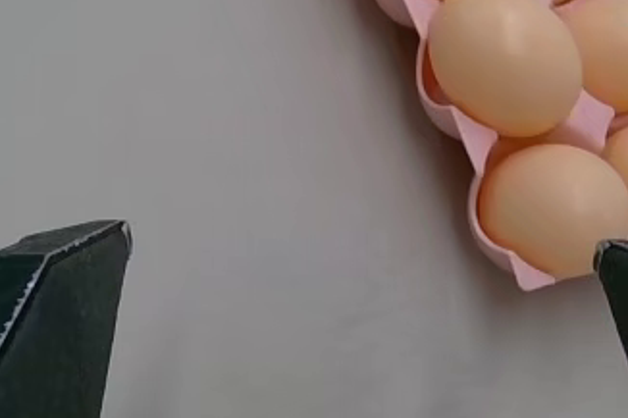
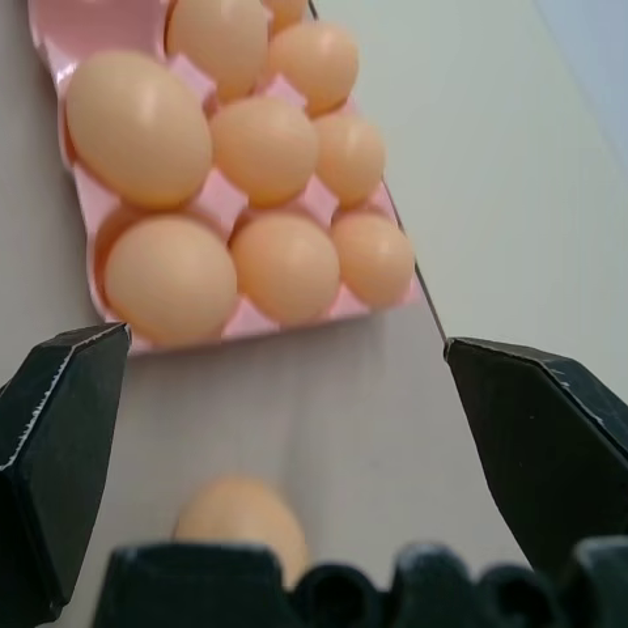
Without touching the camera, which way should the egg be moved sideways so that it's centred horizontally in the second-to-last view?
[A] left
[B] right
[A]
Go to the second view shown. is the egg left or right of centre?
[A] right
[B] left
[B]
